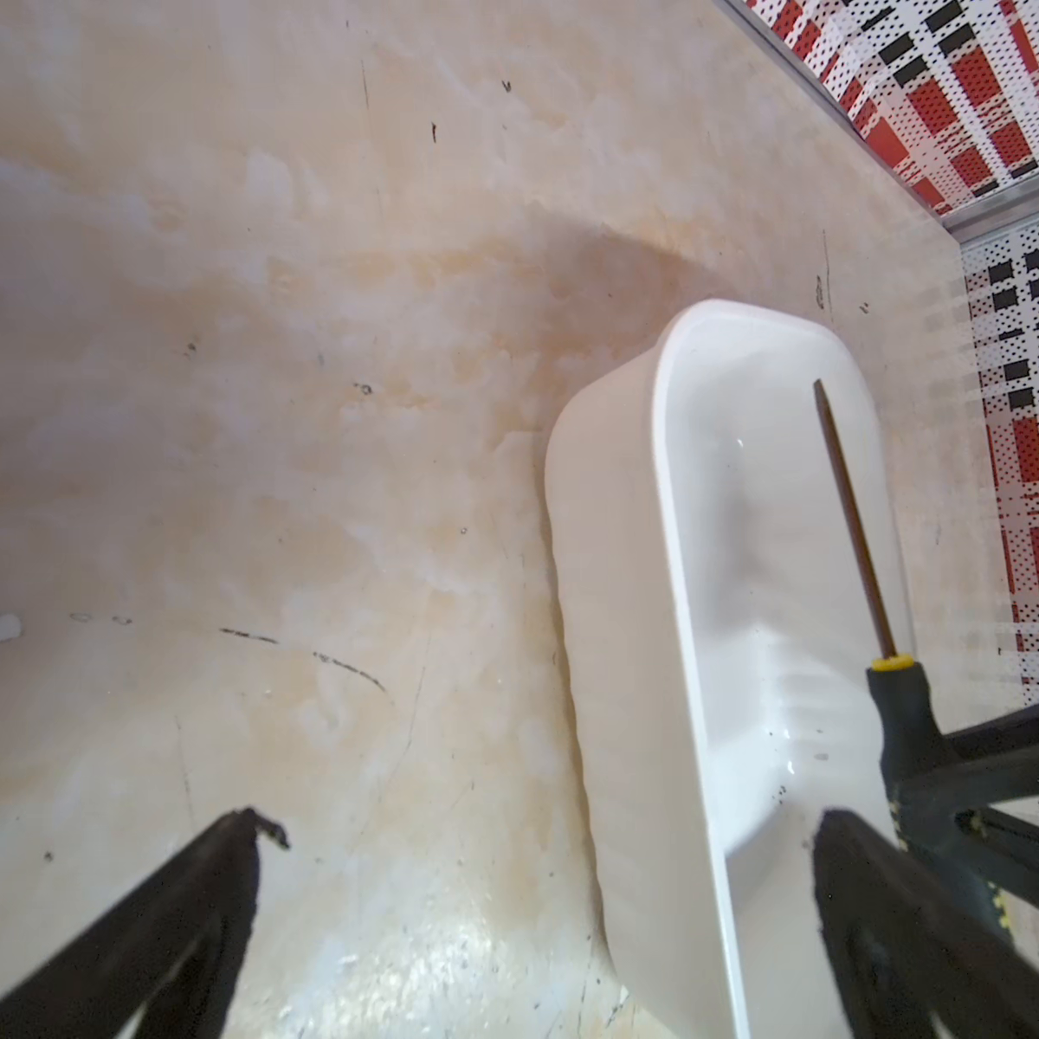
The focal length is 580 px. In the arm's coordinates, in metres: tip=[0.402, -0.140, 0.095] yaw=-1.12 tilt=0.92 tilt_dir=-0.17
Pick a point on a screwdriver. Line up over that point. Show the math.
Screwdriver: pixel (914, 745)
Where the gripper would land: (325, 774)
Gap right in the image ~ 0.160 m
Gap up in the image ~ 0.004 m
Image right, in the arm's axes = (cos(yaw), sin(yaw)) = (cos(-1.12), sin(-1.12)) = (0.436, -0.900)
Image up, in the arm's axes = (-sin(yaw), cos(yaw)) = (0.900, 0.436)
Move = gap right * image right + gap up * image up = 0.160 * (0.436, -0.900) + 0.004 * (0.900, 0.436) = (0.073, -0.142) m
Goal = tip + move = (0.402, -0.140) + (0.073, -0.142) = (0.475, -0.282) m
Length of the move = sqrt(0.073**2 + (-0.142)**2) = 0.160 m
Lined up already (within 0.02 m)? 0.160 >= 0.02, so no
